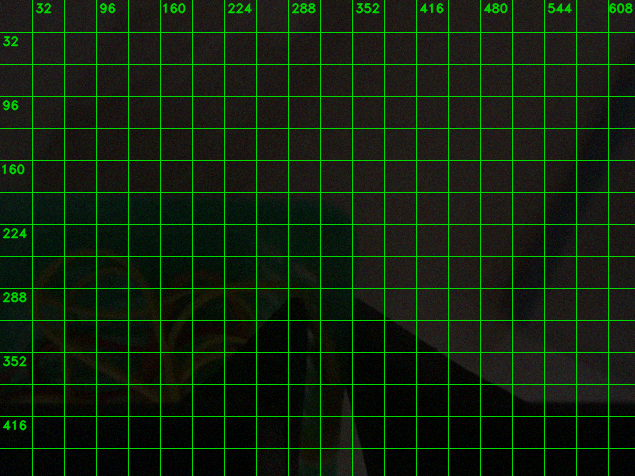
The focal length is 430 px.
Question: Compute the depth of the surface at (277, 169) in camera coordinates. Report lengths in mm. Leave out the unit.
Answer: 143

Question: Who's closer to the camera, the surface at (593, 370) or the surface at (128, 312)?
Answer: surface at (128, 312)

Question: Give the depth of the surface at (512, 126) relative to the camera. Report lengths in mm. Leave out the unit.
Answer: 170

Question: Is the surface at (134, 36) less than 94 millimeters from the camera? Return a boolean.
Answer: False

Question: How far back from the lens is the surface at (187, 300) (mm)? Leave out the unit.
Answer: 134

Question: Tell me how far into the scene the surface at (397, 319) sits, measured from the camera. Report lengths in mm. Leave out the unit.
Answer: 172

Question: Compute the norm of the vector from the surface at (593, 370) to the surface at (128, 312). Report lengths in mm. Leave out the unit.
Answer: 215

